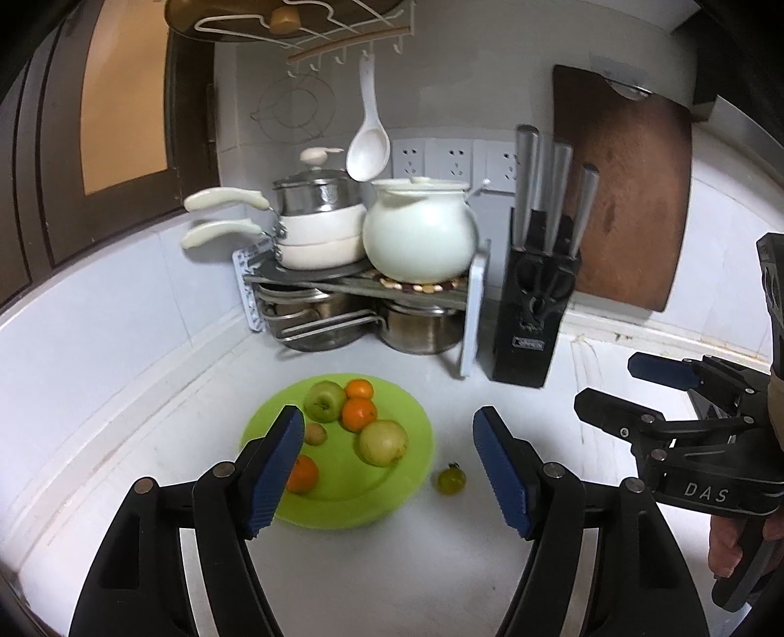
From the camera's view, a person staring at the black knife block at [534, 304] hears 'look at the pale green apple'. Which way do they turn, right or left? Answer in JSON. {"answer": "left"}
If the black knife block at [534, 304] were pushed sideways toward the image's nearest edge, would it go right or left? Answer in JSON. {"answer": "right"}
